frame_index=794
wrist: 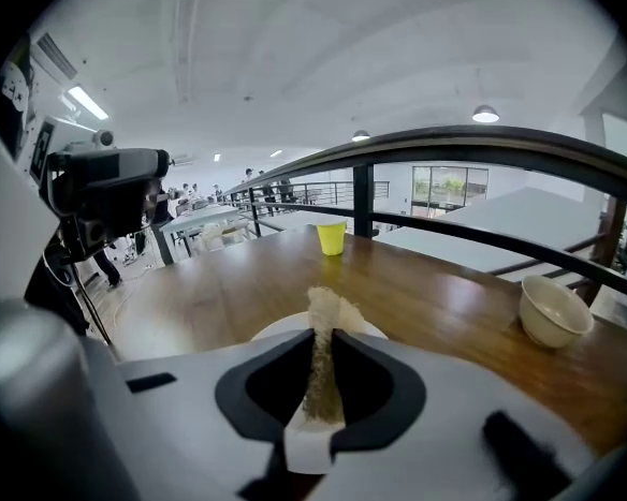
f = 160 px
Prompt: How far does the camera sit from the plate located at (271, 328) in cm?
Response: 17.5 cm.

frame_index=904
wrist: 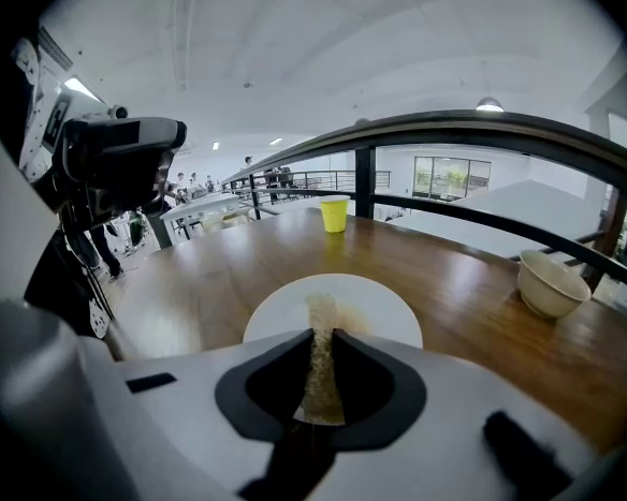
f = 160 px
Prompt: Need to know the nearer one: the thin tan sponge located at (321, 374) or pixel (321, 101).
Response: The thin tan sponge located at (321, 374).

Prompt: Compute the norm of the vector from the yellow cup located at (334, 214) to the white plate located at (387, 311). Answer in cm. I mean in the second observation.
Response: 25.7 cm.

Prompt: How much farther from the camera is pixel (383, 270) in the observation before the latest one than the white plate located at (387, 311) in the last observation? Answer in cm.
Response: 14.0 cm.

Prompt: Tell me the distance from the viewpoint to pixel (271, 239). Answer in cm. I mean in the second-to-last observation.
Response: 53.5 cm.

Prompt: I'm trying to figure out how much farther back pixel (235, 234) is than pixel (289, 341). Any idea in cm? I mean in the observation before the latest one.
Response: 117.2 cm.

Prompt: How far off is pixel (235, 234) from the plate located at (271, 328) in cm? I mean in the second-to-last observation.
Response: 125.4 cm.

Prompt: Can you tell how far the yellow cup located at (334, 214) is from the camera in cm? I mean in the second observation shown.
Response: 35.5 cm.

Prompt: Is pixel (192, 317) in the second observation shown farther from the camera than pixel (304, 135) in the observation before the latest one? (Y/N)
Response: N.

